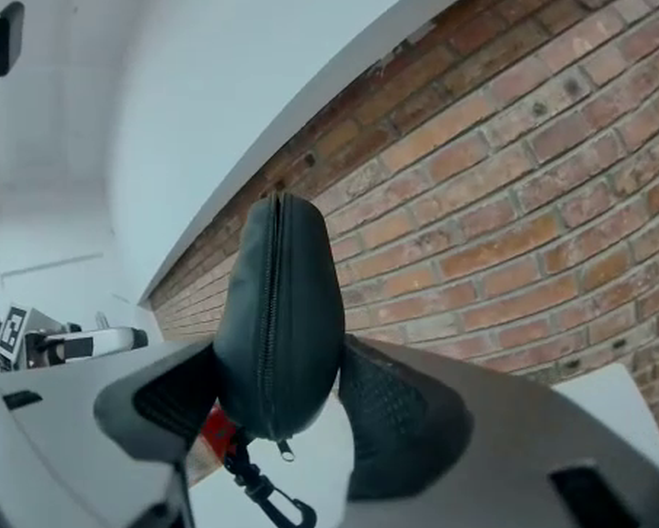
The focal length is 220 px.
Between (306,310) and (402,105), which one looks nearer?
(306,310)

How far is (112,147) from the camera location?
3.804ft

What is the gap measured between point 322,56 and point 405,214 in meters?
0.328

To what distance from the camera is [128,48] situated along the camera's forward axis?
2.118ft

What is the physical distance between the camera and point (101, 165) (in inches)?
60.08

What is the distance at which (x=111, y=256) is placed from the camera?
1.743m

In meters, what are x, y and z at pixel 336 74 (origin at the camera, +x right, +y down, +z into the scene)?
(0.029, -0.329, 0.307)

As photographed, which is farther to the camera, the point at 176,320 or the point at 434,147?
the point at 176,320

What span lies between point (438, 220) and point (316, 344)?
0.398m

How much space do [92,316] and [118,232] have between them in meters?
0.969

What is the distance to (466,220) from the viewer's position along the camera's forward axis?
38.0cm

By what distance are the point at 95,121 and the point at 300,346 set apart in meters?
2.667

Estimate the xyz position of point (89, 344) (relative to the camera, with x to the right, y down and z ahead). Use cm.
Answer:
(-19.2, 7.9, 11.5)

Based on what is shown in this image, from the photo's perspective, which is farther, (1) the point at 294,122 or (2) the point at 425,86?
(1) the point at 294,122

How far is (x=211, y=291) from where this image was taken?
95.3 cm

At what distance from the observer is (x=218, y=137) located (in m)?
0.438

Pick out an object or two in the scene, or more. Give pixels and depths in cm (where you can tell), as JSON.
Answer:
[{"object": "glasses case", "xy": [312, 319]}, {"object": "fine-toothed zipper", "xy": [271, 277], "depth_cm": 8.9}, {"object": "brick wall", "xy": [544, 141]}]

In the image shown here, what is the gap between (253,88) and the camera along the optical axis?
344 mm
